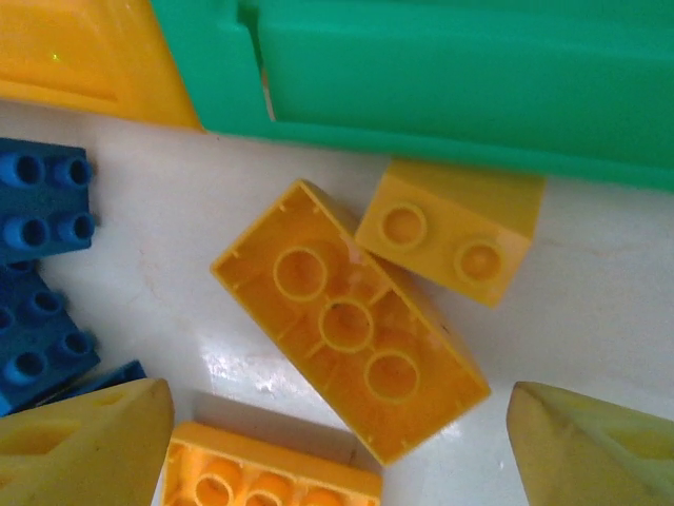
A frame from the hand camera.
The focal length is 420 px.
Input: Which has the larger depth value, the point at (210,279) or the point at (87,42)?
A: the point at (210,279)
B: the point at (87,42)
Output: A
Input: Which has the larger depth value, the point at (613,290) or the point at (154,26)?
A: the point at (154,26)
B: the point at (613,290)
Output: B
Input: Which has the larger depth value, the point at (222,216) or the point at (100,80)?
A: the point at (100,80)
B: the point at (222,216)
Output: B
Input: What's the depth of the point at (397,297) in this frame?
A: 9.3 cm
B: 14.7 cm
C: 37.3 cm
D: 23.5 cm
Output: A
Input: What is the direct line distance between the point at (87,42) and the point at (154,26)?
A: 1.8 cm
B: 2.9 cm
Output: A
